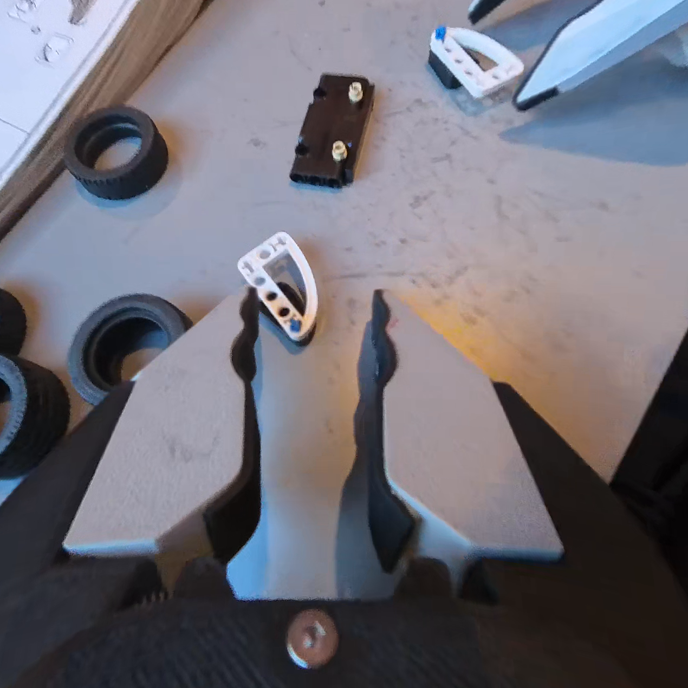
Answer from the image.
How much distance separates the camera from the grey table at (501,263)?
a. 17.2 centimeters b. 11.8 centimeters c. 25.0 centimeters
a
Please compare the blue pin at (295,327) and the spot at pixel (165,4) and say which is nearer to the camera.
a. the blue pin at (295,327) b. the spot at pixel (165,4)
a
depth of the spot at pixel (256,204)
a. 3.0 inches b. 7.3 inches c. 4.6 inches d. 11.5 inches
b
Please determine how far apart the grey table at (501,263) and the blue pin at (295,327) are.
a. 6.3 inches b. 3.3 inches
b
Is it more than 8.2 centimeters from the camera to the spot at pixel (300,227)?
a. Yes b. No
a
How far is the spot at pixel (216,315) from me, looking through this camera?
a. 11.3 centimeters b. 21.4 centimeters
a
